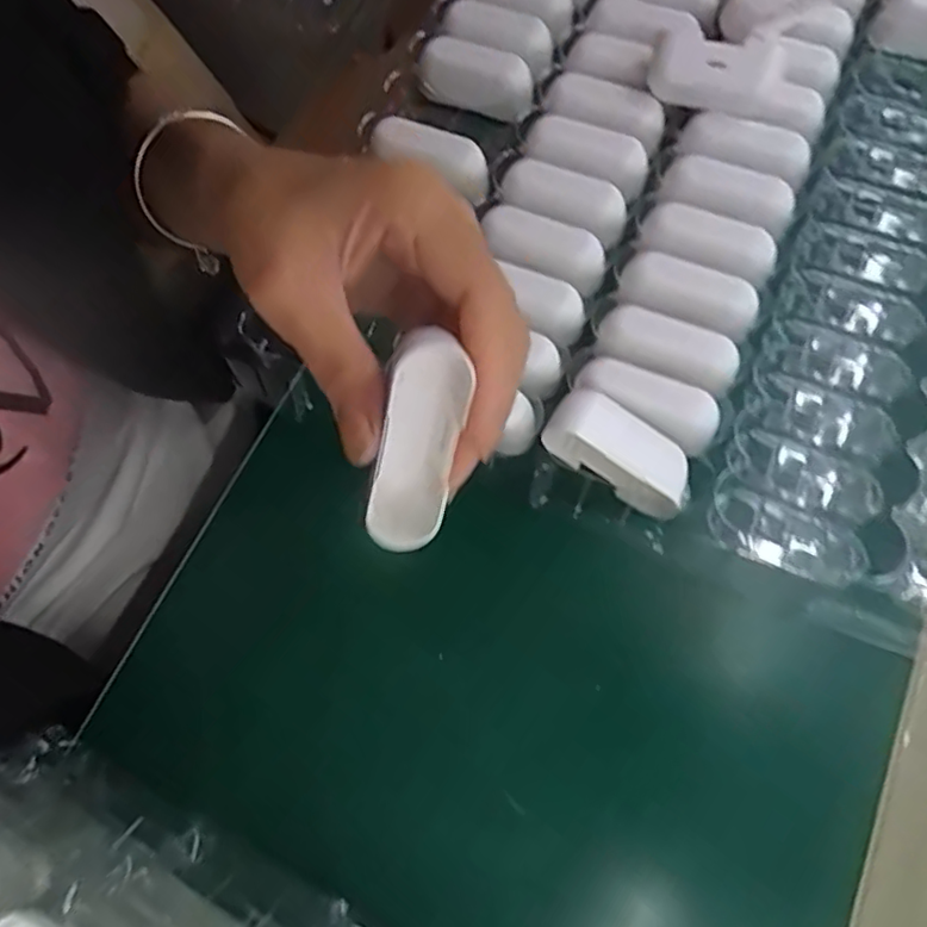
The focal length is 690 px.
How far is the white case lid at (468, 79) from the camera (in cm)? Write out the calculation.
Opposite edges: (417, 64), (532, 96)
True size: about 6.6 cm
Size in pixels = sqrt((532 - 417)^2 + (96 - 64)^2) = 119 px
Distance from the camera = focal length * true size / size in pixels = 690 * 6.6 / 119 = 38.3 cm
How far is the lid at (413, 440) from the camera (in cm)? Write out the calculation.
Opposite edges: (439, 327), (403, 553)
True size: about 6.8 cm
Size in pixels = sqrt((439 - 403)^2 + (553 - 327)^2) = 229 px
Distance from the camera = focal length * true size / size in pixels = 690 * 6.8 / 229 = 20.5 cm
